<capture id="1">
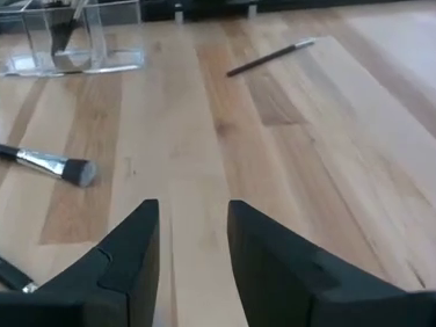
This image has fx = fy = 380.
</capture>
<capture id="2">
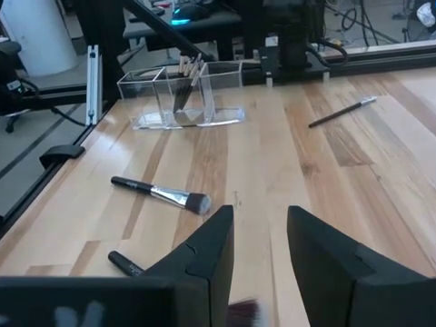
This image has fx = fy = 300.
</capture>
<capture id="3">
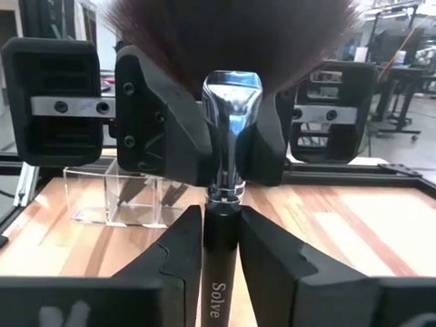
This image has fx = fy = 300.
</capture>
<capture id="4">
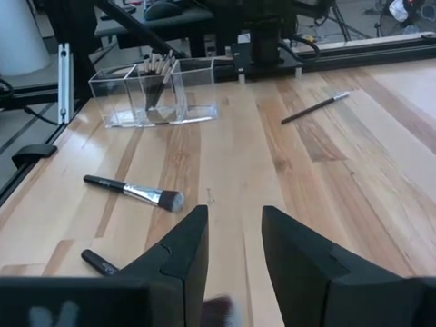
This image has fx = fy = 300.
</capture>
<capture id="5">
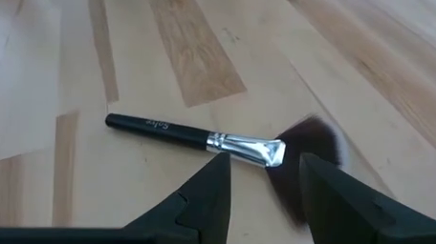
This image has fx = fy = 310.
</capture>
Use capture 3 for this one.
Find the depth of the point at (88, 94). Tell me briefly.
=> Approximately 5.3 inches.
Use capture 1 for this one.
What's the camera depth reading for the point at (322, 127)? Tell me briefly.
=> I'd say 13.5 inches.
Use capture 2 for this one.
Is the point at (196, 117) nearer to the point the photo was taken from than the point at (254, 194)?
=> no
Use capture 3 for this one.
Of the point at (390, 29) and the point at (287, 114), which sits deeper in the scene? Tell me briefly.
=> That would be the point at (390, 29).
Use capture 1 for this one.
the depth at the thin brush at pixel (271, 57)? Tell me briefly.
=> Roughly 17.5 inches.
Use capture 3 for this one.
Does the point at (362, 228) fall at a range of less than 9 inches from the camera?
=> no
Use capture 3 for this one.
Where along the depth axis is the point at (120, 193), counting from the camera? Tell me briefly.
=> I'd say 15.3 inches.
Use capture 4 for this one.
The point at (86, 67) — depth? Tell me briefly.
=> Depth: 21.6 inches.
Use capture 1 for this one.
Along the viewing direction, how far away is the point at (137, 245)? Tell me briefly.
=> It's roughly 2.9 inches from the lens.
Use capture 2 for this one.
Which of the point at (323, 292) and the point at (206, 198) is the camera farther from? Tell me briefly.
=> The point at (206, 198), by depth.
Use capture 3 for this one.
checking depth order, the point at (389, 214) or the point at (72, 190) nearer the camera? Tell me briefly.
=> The point at (72, 190), by the look of it.
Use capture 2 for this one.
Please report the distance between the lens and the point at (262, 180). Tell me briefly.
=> Depth: 13.0 inches.
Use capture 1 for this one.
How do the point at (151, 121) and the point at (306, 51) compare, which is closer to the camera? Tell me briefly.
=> Going with the point at (151, 121).
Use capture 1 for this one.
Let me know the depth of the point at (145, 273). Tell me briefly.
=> Roughly 2.8 inches.
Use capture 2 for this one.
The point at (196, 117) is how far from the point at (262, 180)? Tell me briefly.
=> ~6.8 inches
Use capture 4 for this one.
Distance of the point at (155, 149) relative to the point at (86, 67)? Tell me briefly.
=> Roughly 11.0 inches in a straight line.
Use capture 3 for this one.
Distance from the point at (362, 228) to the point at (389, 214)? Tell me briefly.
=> approx 3.3 inches
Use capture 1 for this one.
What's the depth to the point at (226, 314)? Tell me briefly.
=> Roughly 8.2 inches from the viewpoint.
